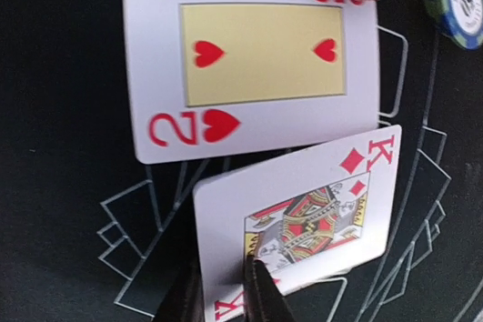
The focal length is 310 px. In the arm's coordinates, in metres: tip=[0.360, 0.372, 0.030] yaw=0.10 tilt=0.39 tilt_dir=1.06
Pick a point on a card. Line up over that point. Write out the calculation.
Card: at (308, 210)
Where the gripper would land: (223, 272)
Error right in the image ≈ 0.031 m
Error up in the image ≈ 0.018 m
Image right, in the arm's axes = (cos(yaw), sin(yaw)) = (cos(0.10), sin(0.10)) = (0.995, 0.100)
Image up, in the arm's axes = (-sin(yaw), cos(yaw)) = (-0.100, 0.995)
Move = error right × image right + error up × image up = 0.031 × (0.995, 0.100) + 0.018 × (-0.100, 0.995) = (0.029, 0.021) m
New position = tip + move = (0.360, 0.372) + (0.029, 0.021) = (0.389, 0.393) m
Distance to move = √(0.029² + 0.021²) = 0.036 m
Lined up before moving (within 0.02 m)? 0.036 ≥ 0.02, so no
